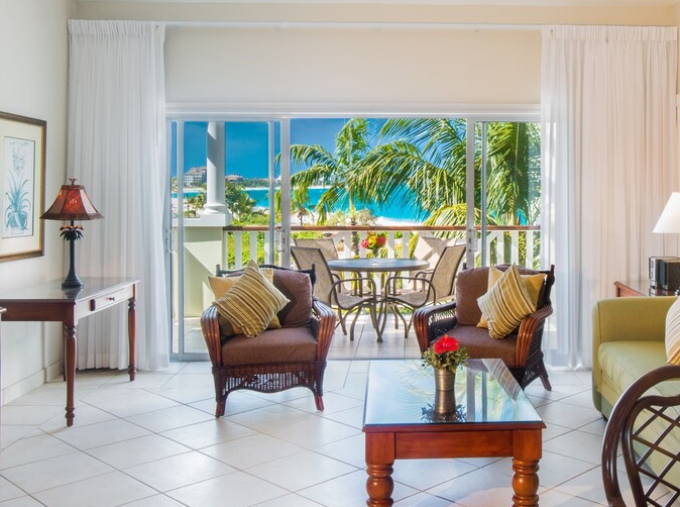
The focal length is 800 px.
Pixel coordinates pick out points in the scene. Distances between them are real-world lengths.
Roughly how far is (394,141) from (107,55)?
13.1ft

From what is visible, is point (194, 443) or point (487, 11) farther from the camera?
point (487, 11)

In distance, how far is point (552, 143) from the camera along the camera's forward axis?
6049 millimetres

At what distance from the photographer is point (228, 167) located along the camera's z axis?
22.2 ft

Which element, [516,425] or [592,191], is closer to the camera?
[516,425]

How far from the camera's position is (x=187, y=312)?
6.55 metres

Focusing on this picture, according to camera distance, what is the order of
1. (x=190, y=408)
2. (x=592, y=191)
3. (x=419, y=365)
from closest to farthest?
1. (x=419, y=365)
2. (x=190, y=408)
3. (x=592, y=191)

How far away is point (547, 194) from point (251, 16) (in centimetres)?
261

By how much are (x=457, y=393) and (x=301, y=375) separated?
4.86 feet

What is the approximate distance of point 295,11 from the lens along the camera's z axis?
19.9 ft

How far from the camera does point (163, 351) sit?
6.10 m

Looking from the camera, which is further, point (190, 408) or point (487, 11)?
point (487, 11)

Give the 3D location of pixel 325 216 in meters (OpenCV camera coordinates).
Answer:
(-0.17, -0.43, 9.50)

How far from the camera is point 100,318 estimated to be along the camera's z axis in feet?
20.0

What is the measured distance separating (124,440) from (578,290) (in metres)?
3.51

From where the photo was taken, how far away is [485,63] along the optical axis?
243 inches

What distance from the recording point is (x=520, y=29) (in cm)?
610

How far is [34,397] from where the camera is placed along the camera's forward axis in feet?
17.3

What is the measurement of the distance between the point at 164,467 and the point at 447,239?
15.1ft

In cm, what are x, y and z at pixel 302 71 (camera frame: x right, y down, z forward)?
(-29, -139, 617)

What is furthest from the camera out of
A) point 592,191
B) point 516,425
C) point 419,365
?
point 592,191

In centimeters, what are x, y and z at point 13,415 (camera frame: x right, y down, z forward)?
(-197, 98, 485)

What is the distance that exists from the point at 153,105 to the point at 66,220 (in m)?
1.17
